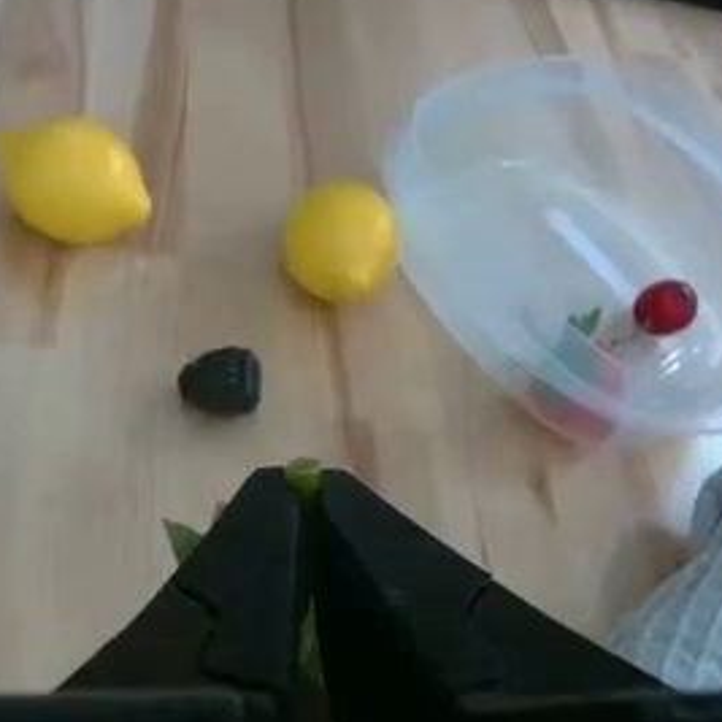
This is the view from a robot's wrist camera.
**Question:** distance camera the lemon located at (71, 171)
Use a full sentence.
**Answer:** From the lens, the lemon located at (71, 171) is about 30.0 cm away.

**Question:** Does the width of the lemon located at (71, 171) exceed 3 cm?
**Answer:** yes

